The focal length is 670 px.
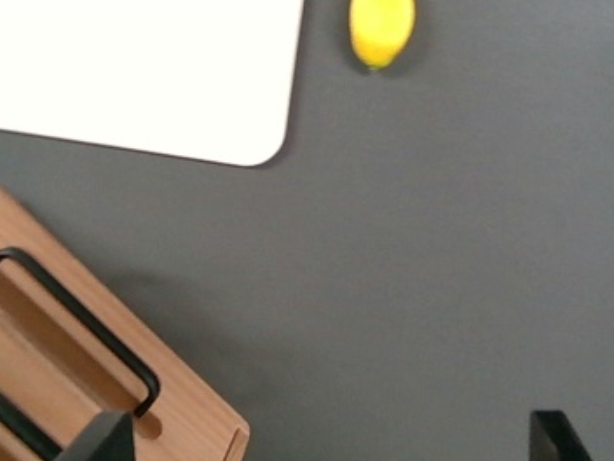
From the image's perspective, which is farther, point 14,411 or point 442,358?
point 442,358

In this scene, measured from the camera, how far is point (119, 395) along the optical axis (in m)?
0.551

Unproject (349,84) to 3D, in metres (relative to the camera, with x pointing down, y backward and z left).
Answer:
(-0.134, -0.612, -0.040)

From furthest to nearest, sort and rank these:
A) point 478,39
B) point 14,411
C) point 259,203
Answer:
point 259,203 > point 478,39 > point 14,411

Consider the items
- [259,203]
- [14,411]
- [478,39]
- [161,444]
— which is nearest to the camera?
[14,411]

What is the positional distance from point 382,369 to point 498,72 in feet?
1.002

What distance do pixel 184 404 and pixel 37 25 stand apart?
1.207ft

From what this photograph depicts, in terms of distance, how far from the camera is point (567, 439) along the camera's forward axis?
122mm

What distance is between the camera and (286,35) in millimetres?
606

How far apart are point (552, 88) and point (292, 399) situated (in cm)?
39.0

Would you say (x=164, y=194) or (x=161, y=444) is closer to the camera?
(x=161, y=444)

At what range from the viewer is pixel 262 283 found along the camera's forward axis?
0.658m

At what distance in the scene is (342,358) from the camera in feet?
2.186

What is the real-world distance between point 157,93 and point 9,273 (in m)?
0.200

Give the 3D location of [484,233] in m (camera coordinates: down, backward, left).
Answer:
(0.002, -0.628, -0.168)

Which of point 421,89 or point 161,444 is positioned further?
point 421,89

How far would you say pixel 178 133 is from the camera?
2.076 ft

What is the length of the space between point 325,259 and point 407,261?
0.078 meters

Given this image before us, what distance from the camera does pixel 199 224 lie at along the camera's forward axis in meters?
0.652

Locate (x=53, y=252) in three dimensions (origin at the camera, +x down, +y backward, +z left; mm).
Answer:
(19, -647, 234)

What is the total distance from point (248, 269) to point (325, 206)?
3.79 inches

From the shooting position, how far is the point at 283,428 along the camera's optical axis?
68.7 centimetres

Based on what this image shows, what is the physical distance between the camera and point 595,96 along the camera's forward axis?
23.35 inches
